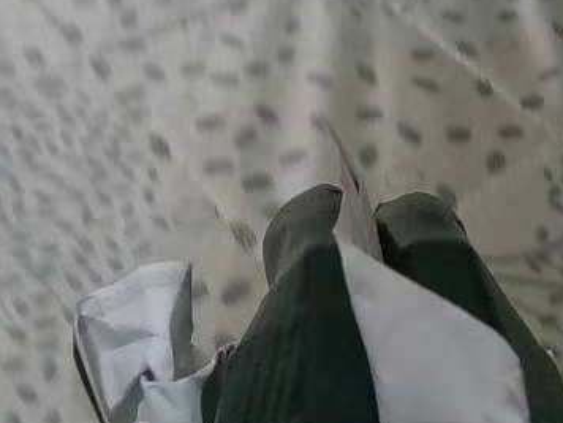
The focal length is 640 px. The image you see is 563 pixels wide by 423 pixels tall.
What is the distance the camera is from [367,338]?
62 mm

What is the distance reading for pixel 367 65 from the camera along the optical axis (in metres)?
0.207

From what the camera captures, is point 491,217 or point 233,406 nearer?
point 233,406

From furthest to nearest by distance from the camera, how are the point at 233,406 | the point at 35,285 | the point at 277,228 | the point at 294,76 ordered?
the point at 294,76 > the point at 35,285 > the point at 277,228 > the point at 233,406

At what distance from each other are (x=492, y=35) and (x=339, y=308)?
0.604 ft

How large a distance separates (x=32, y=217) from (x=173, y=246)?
0.036 metres

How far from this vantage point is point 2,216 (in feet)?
0.547

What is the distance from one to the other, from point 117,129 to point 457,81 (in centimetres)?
10.7

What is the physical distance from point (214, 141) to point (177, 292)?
10.5cm

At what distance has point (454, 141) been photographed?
191 millimetres

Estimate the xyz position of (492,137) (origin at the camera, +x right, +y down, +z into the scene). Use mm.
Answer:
(64, -23, 192)

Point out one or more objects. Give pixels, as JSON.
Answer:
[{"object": "crumpled white paper", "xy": [440, 403]}]

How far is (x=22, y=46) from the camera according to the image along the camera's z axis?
0.201 meters

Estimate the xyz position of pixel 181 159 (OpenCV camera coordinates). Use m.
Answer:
(-0.028, -0.014, 0.180)

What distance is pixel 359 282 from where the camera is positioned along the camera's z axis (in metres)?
0.065

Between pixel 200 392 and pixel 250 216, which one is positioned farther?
pixel 250 216

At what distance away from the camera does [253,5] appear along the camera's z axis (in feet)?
0.720

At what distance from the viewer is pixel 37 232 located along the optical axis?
165mm
